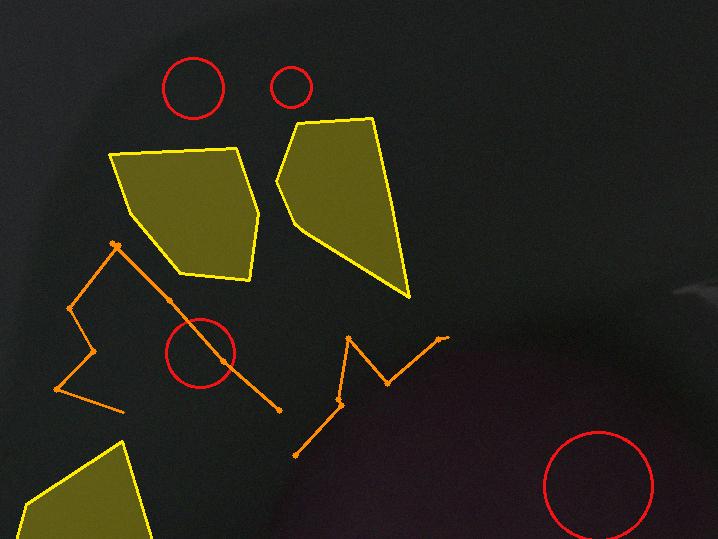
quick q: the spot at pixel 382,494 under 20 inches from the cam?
Yes.
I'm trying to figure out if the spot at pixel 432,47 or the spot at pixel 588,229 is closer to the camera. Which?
The spot at pixel 432,47.
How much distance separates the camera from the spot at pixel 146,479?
8.1 inches.
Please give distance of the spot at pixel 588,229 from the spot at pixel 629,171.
0.4 inches.
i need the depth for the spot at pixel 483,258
8.8 inches.
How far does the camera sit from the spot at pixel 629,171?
8.6 inches.
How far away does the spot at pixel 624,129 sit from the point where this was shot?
8.4 inches.
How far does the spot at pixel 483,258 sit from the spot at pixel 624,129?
1.1 inches.
